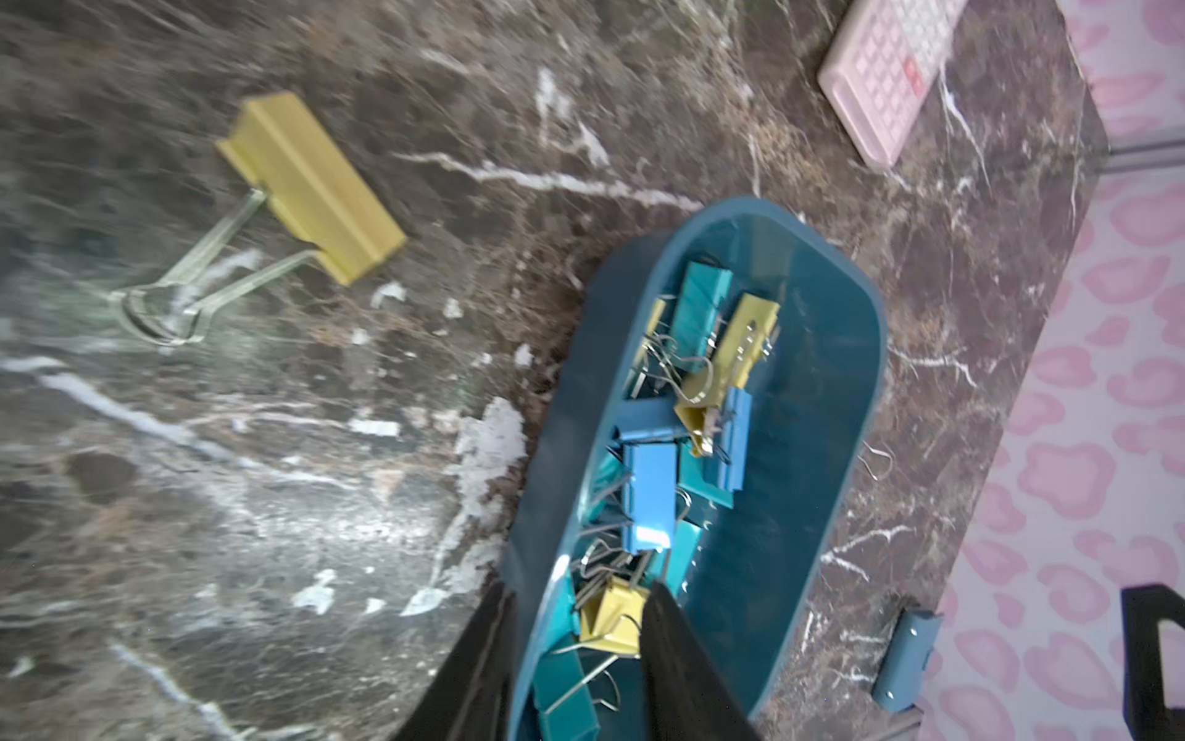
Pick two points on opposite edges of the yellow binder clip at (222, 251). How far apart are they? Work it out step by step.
True span ≈ 8.4 cm
Opposite edges: (125, 327), (344, 158)
Span in pixels = sqrt((344 - 125)^2 + (327 - 158)^2) = 277 px
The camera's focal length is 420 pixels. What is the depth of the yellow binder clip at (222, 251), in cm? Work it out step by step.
Distance from the camera = focal length * true span / span in pixels = 420 * 8.4 / 277 = 12.7 cm
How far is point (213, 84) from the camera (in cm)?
12.7
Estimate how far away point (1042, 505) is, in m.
0.53
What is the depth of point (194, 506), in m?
0.15
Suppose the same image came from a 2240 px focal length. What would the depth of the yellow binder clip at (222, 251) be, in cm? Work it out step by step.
Distance from the camera = focal length * true span / span in pixels = 2240 * 8.4 / 277 = 67.9 cm
